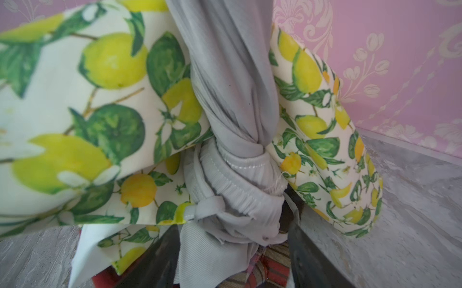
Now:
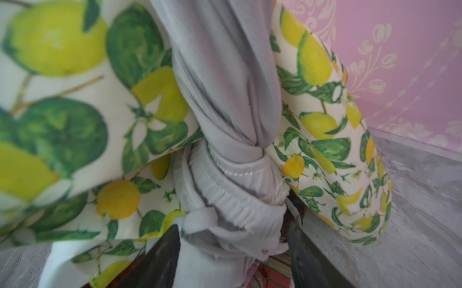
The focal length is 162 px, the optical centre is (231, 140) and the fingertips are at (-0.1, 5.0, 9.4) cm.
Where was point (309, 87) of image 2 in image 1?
[302, 94]
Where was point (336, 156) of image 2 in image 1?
[327, 153]
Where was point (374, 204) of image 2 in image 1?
[364, 198]
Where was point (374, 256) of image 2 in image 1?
[366, 248]
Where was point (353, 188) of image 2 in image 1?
[343, 182]
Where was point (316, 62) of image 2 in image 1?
[308, 74]
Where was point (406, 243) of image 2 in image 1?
[395, 236]
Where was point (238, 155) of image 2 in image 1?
[243, 151]
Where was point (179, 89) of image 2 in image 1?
[195, 96]
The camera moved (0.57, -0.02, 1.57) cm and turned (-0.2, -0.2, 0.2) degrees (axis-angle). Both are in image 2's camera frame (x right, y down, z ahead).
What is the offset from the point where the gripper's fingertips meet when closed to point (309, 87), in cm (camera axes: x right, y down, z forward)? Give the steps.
In image 1: (302, 94)
Lens distortion: small
Without the rotation = (302, 94) rotated by (0.2, 0.2, -0.2) degrees = (303, 93)
Parallax in x = 303 − 309 = -6 px, too small to triangulate
Estimated depth ≈ 8.6 cm
Right of the camera ≈ 4.1 cm
Down from the camera ≈ -2.6 cm
Offset = (right, down, depth) − fingertips = (4.1, -2.6, 8.6) − (-0.1, 5.0, 9.4) = (4.2, -7.6, -0.8) cm
Between the fingers? no
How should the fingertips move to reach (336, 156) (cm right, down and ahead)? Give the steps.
In image 1: (327, 153)
Lens distortion: small
Without the rotation = (327, 153) rotated by (0.2, 0.2, -0.2) degrees = (328, 152)
Parallax in x = 328 − 336 = -8 px, too small to triangulate
Estimated depth ≈ 10.1 cm
Right of the camera = (x − centre x) × depth / focal length = (336 − 231) × 10.1 / 162 = 6.5 cm
Down from the camera = (y − centre y) × depth / focal length = (156 − 140) × 10.1 / 162 = 1.0 cm
Offset = (right, down, depth) − fingertips = (6.5, 1.0, 10.1) − (-0.1, 5.0, 9.4) = (6.6, -4.0, 0.7) cm
Between the fingers? no
